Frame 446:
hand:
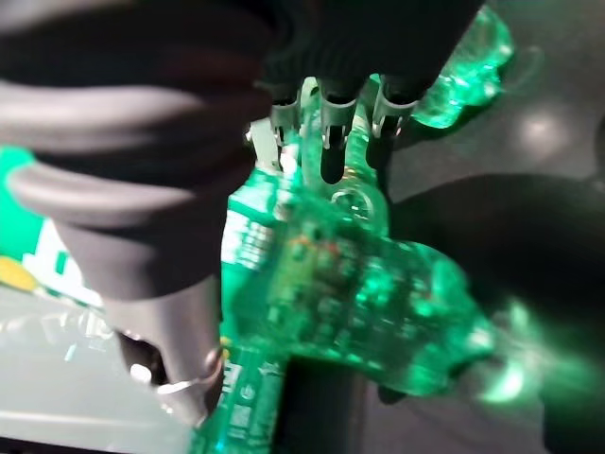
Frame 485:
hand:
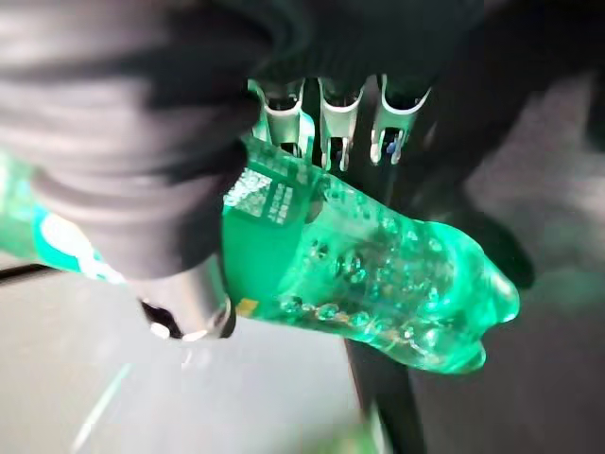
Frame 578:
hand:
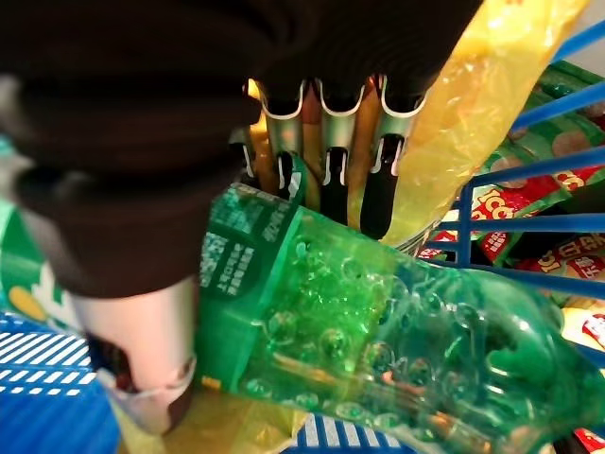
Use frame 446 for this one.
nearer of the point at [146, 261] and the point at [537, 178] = point at [146, 261]
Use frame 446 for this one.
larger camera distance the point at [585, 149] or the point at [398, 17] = point at [585, 149]
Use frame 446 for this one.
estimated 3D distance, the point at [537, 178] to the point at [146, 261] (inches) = 7.1
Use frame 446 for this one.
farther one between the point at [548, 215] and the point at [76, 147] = point at [548, 215]
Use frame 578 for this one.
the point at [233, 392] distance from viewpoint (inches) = 3.2
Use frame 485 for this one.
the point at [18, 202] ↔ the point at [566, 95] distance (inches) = 7.9
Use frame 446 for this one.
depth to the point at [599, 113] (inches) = 5.5
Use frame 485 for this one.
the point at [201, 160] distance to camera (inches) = 2.1
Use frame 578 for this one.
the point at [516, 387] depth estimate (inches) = 3.1
